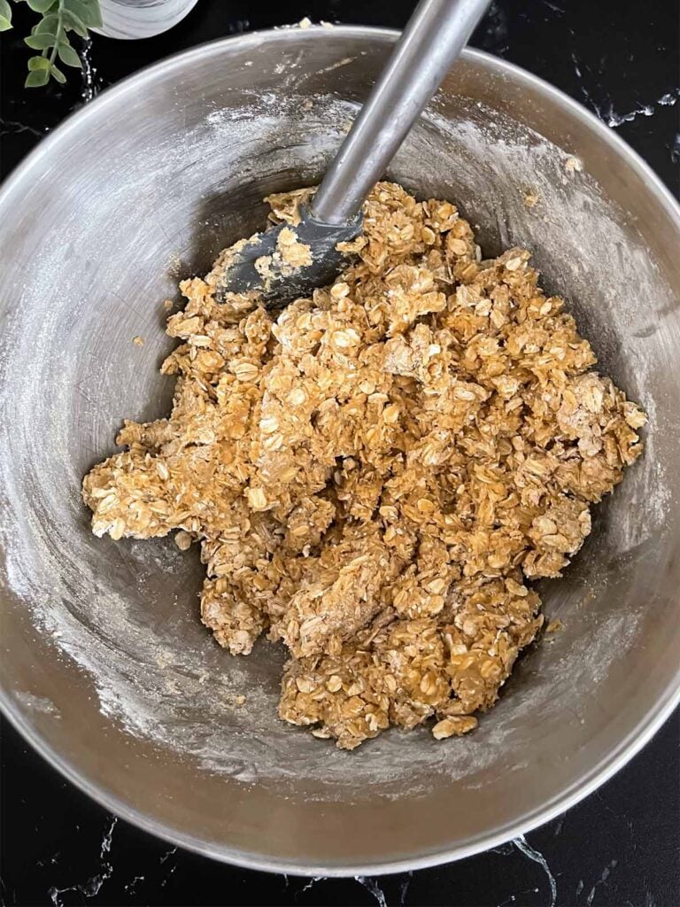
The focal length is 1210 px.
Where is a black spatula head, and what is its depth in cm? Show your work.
Location: (287, 260)
Opposite edges: (218, 286), (359, 231)
Apparent size = √((359 − 218)² + (286 − 231)²) = 151 px
Real size ≈ 5.7 cm
Distance from the camera = focal length × real size ÷ apparent size = 1210 × 5.7 ÷ 151 = 45.7 cm
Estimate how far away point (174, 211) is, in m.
0.454
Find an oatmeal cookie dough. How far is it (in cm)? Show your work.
Location: (378, 469)
Opposite edges: (283, 714), (468, 224)
Apparent size = √((468 − 283)² + (714 − 224)²) = 524 px
Real size ≈ 19.1 cm
Distance from the camera = focal length × real size ÷ apparent size = 1210 × 19.1 ÷ 524 = 44.1 cm
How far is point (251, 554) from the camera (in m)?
0.457
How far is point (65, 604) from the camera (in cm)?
43.9
